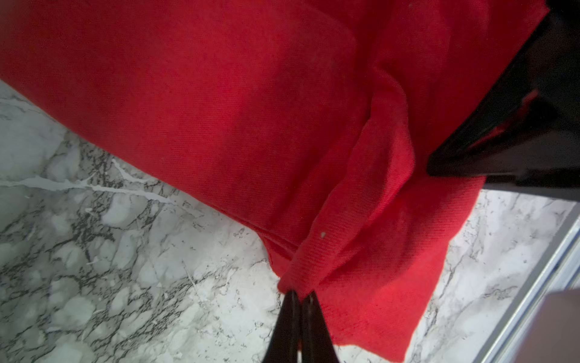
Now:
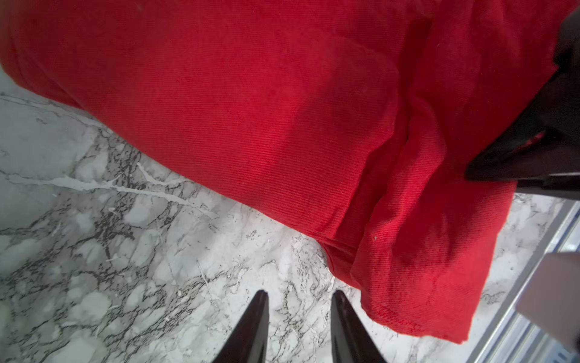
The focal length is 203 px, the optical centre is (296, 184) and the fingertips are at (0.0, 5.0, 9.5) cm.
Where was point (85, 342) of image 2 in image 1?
[71, 347]
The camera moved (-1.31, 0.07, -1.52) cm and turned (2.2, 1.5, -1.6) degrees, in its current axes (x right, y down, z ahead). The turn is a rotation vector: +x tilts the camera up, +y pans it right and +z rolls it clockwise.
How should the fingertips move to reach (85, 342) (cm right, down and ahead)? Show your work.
Same point in image 1: (71, 347)
Lens distortion: small
With the camera's turn undone = (71, 347) rotated by (-2.2, -1.5, 1.6) degrees = (46, 359)
Disparity in x = 46 - 85 = -39 px
Pixels from centre = 46 - 296 = -250 px
Depth = (focal length * move right - pixels from centre * move ahead) / disparity = (203 * (-1.31) - (-250) * (-1.52)) / (-39) = (-265.93 - 380) / (-39) = -645.93 / (-39) = 16.6 cm
Right of the camera: about -17.4 cm
Down from the camera: about 12.1 cm
From the fingertips = (right, down, depth) - fingertips = (-17.4, 12.1, 16.6) - (0.0, 5.0, 9.5) = (-17.4, 7.1, 7.1) cm
Would closing now pinch that exact spot? no
